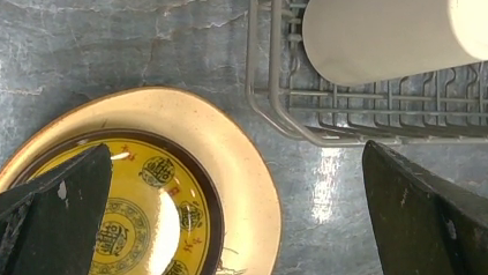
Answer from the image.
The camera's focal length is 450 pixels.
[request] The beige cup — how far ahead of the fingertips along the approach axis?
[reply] The beige cup is 11.9 centimetres ahead.
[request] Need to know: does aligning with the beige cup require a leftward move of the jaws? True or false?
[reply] false
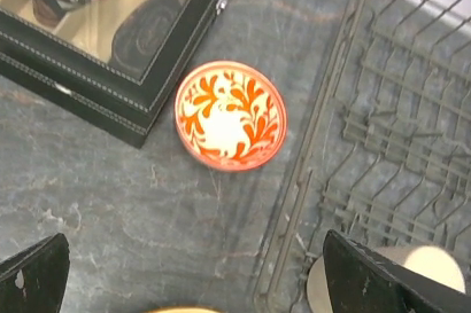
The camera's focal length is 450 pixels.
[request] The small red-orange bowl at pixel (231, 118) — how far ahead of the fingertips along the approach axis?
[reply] The small red-orange bowl is 28.7 centimetres ahead.
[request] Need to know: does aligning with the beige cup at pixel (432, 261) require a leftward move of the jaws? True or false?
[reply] false
